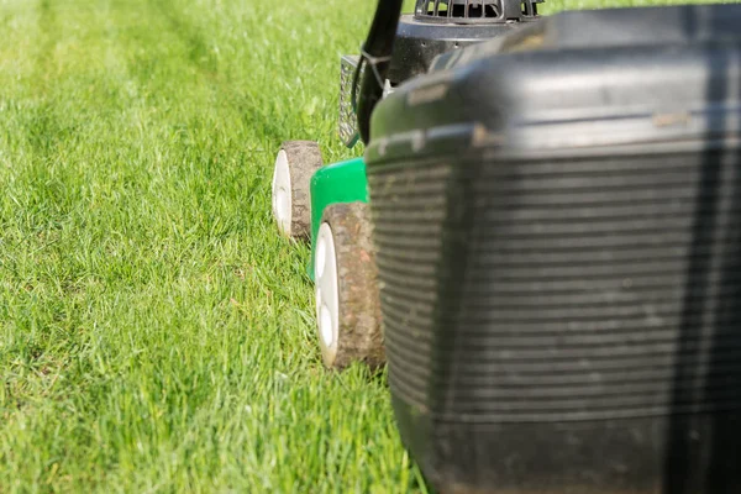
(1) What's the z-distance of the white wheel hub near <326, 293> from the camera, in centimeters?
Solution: 192.3 centimeters
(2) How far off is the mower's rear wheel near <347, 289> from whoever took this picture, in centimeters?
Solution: 182.7 centimeters
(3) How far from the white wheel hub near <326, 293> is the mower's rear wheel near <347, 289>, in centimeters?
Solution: 10.0 centimeters
